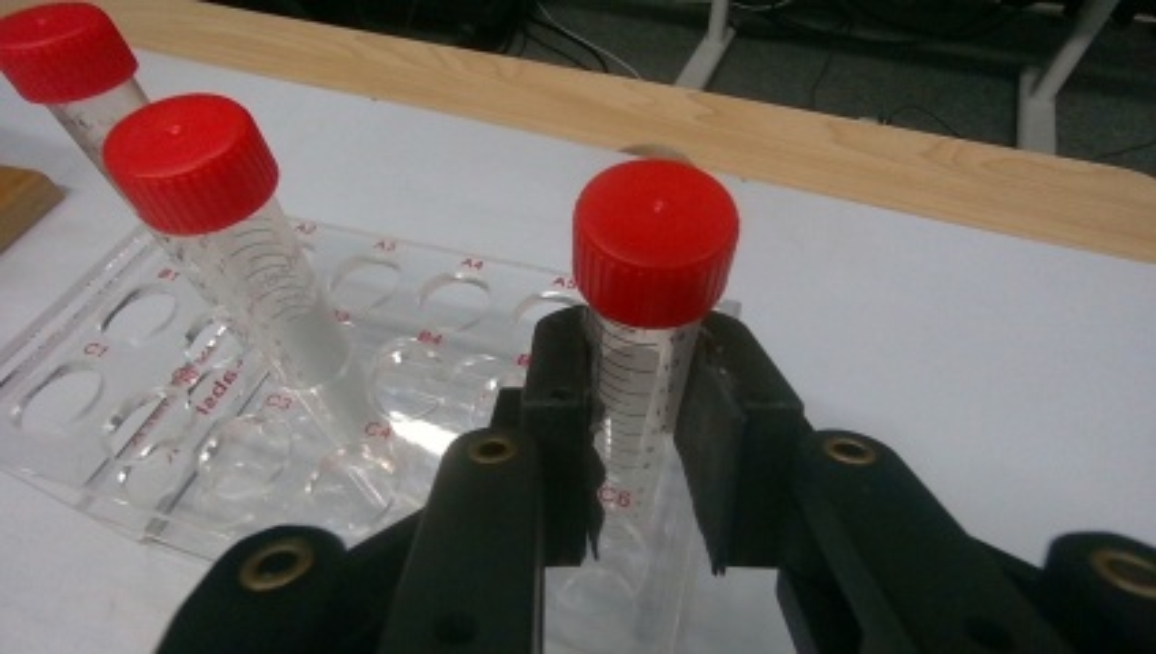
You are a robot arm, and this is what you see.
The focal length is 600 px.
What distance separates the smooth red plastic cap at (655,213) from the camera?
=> 59 mm.
